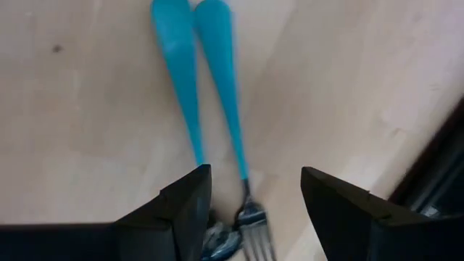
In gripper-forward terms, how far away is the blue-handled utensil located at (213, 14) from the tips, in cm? 4.2
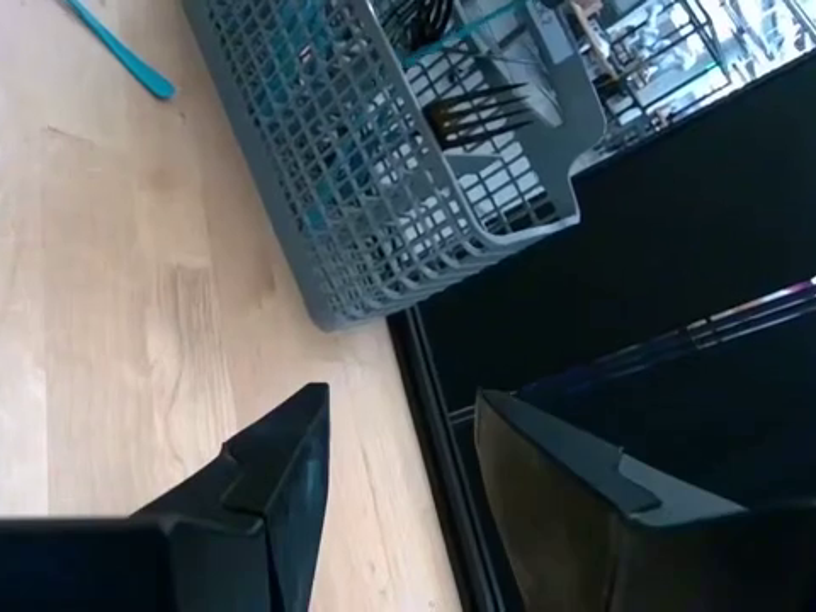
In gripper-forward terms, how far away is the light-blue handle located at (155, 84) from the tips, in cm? 27.6
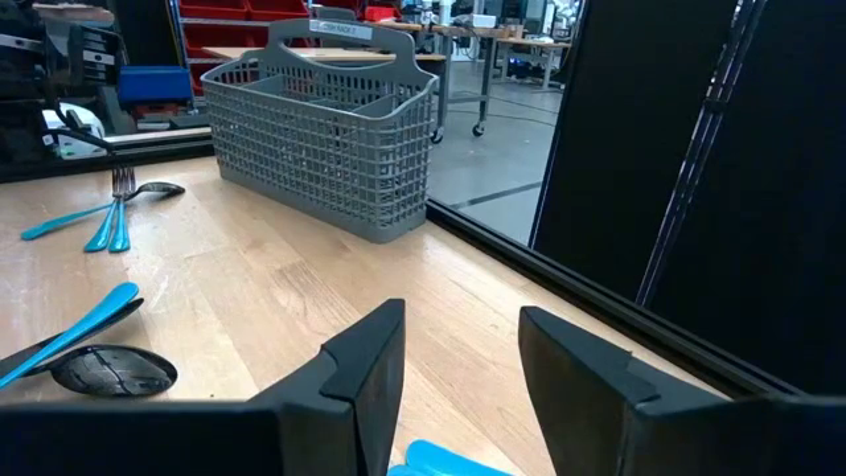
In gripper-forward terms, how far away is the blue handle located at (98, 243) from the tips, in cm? 28.6
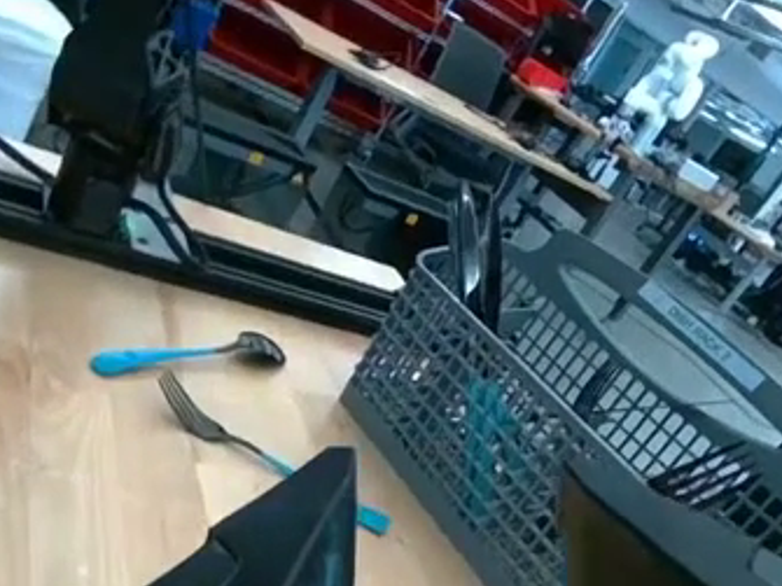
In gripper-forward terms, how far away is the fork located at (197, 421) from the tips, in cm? 33.2
